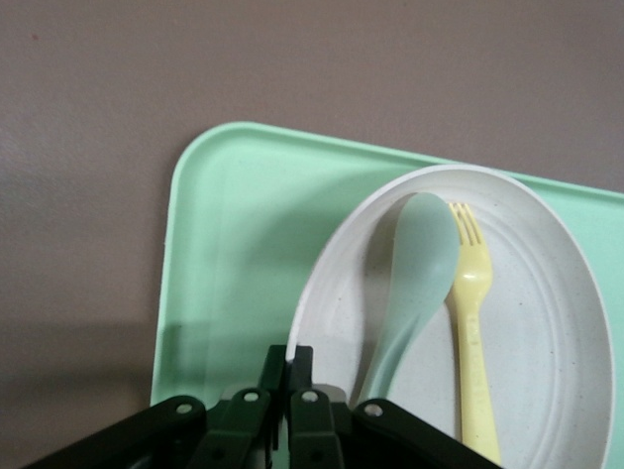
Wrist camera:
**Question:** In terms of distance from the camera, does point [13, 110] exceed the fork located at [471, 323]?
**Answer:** nope

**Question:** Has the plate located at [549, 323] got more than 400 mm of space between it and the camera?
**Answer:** nope

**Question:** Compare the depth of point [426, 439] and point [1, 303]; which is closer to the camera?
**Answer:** point [426, 439]

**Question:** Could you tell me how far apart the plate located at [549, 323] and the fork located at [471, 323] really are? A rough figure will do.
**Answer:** about 51 mm

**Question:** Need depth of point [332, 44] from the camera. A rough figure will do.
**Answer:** about 203 mm

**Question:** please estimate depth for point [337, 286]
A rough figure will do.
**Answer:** about 201 mm

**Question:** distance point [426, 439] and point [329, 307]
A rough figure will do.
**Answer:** about 106 mm

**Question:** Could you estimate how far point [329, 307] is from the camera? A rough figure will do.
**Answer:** about 200 mm

